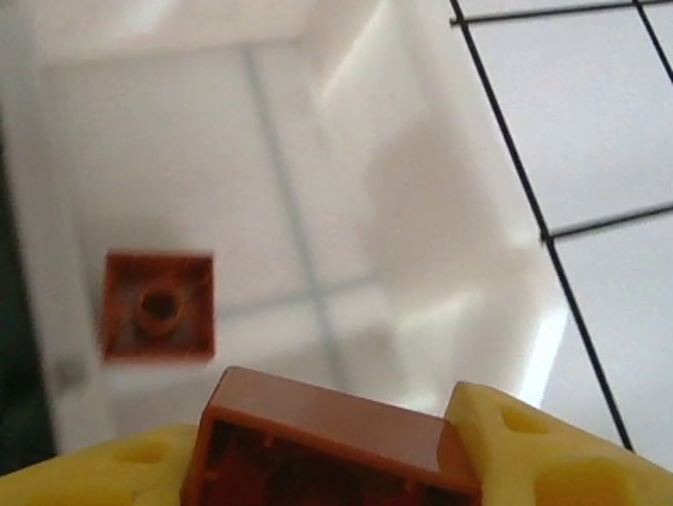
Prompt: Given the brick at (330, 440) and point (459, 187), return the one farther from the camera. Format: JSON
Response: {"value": "point (459, 187)"}

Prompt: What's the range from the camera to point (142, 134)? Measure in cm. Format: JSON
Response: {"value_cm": 22.7}

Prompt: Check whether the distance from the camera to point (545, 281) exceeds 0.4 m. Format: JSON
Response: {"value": false}

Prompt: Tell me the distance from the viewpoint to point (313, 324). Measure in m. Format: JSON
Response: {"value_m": 0.229}

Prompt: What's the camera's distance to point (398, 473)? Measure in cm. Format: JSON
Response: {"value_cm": 7.1}

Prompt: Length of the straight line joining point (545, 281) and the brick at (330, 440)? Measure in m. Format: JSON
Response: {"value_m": 0.115}

